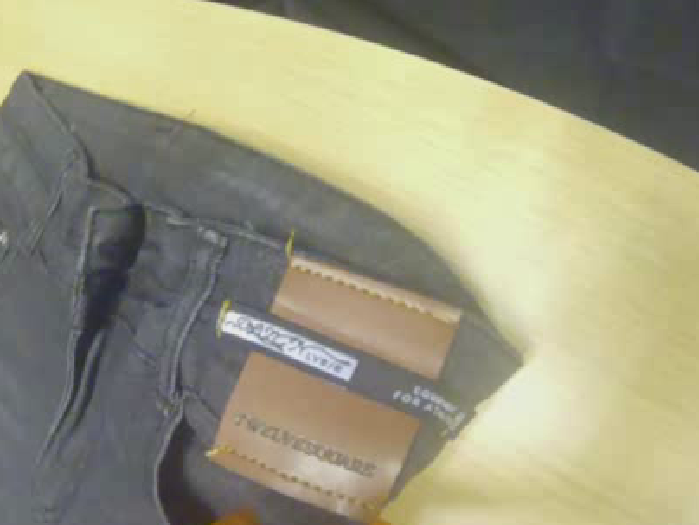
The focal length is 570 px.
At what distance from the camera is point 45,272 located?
219 millimetres

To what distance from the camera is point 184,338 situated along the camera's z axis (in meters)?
0.172

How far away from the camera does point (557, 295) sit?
172mm

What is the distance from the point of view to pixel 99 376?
0.645 ft

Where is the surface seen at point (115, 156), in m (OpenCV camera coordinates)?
(-0.095, -0.050, 0.209)

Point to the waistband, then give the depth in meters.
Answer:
(329, 382), 0.144 meters

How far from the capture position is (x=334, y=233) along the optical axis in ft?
0.545

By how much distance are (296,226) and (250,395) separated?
60mm

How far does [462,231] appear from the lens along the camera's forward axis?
18.5 cm

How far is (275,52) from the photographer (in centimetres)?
22.4

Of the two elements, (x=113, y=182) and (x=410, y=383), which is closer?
(x=410, y=383)

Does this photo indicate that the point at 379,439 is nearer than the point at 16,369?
Yes

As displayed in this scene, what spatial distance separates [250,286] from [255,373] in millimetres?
31

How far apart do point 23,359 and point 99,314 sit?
71 millimetres

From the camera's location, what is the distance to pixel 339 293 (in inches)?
5.98

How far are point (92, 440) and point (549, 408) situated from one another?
17.1 centimetres

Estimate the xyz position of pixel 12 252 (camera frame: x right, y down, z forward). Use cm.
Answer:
(-16.1, -0.6, 23.1)
